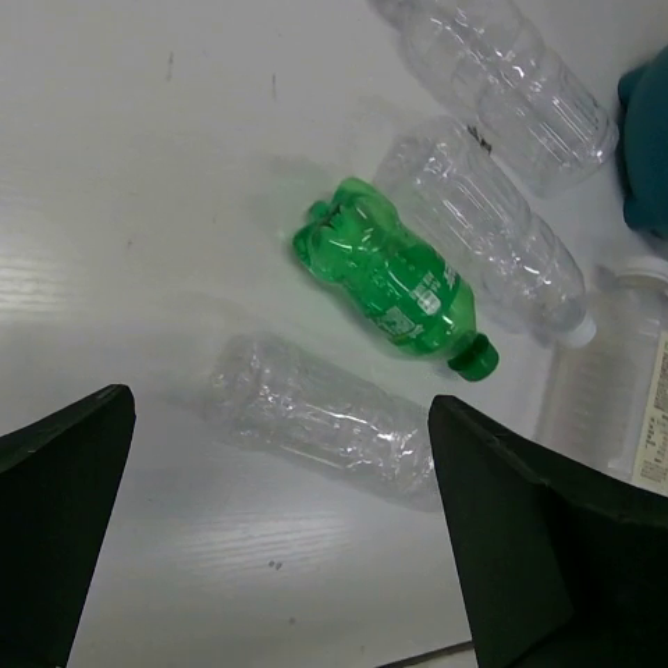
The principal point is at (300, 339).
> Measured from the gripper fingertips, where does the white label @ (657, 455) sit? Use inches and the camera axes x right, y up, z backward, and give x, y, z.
(10.5, -2.7, -9.7)
